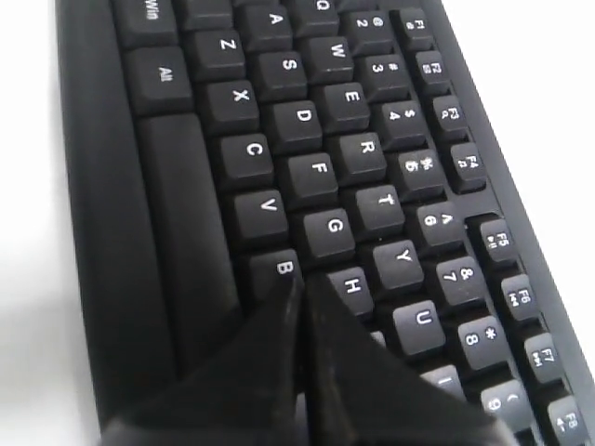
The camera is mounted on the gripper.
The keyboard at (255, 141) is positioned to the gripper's left.
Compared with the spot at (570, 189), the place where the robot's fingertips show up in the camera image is lower.
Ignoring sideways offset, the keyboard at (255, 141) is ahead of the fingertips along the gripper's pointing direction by 4.0 centimetres.
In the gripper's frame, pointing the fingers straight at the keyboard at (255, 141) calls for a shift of 1.4 centimetres left and 4.2 centimetres up.
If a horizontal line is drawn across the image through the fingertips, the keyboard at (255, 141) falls above it.
